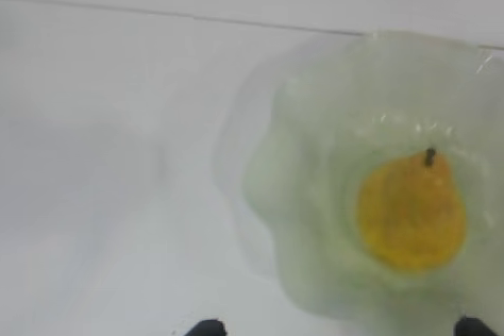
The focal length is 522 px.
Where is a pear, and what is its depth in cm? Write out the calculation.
Pixel: (410, 212)
Endpoints: (392, 161), (428, 269)
Size in the image = sqrt((428 - 392)^2 + (269 - 161)^2) = 114 px
Actual size ≈ 6.9 cm
Distance from the camera = focal length * actual size / size in the image = 522 * 6.9 / 114 = 31.6 cm
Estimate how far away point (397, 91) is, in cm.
36.4
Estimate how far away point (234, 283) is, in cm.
33.7
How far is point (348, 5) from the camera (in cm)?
40.3
